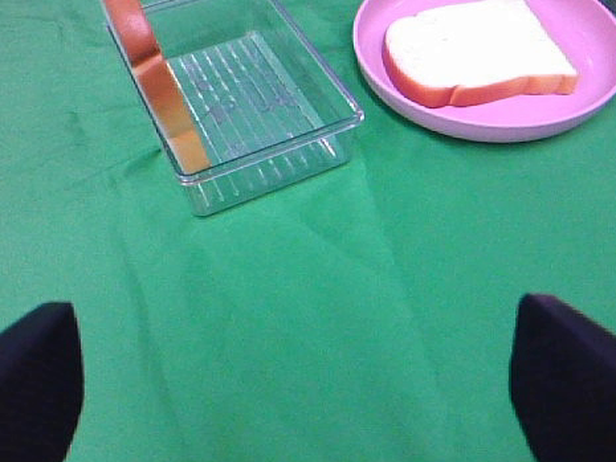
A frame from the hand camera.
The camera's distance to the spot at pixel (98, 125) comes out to 49.9 cm.
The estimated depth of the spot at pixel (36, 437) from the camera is 10.4 cm.
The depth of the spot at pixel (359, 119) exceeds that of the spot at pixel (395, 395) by 5.8 cm.
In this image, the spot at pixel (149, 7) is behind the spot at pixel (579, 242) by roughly 8.3 cm.
